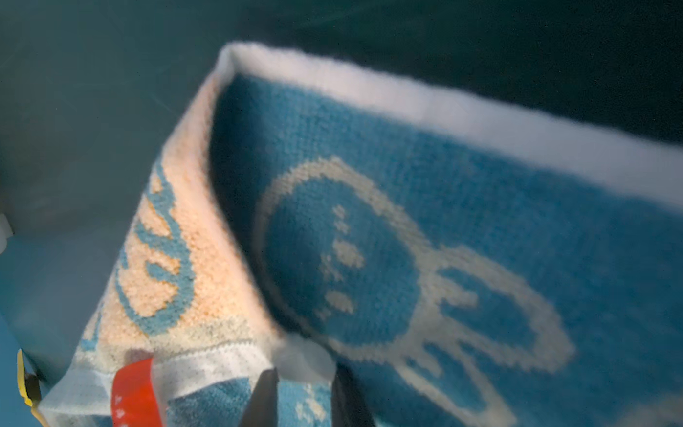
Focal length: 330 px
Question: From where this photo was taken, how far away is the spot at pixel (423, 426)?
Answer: 82 millimeters

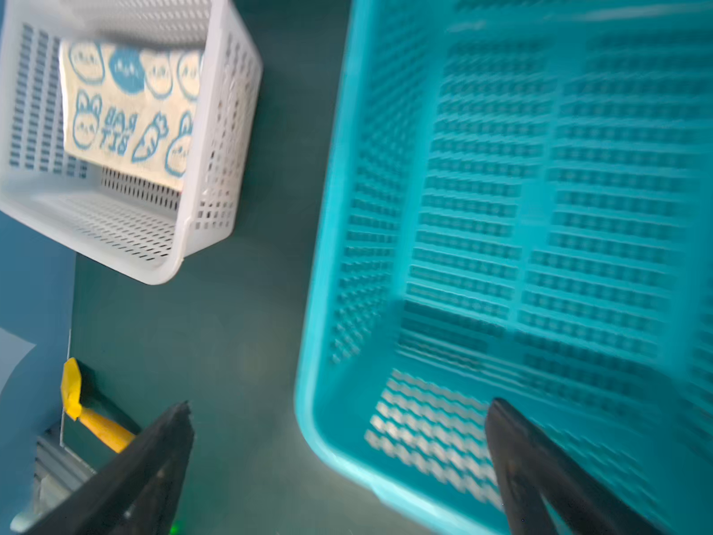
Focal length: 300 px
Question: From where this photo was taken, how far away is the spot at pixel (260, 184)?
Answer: 329 millimeters

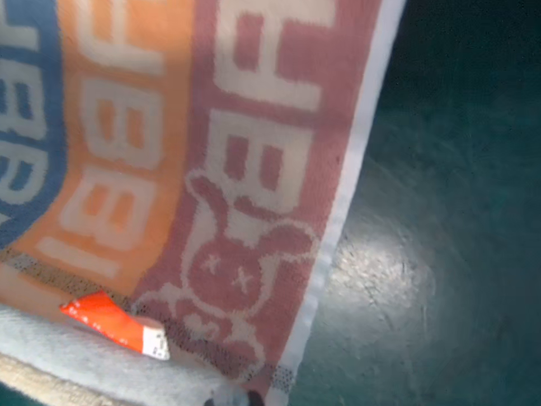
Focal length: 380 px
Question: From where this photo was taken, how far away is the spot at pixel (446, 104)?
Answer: 135 millimeters

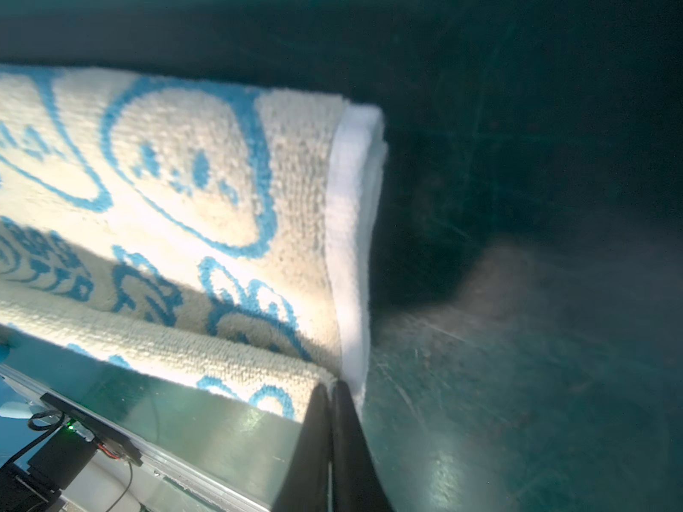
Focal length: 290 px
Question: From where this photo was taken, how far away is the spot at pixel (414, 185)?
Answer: 72 millimeters

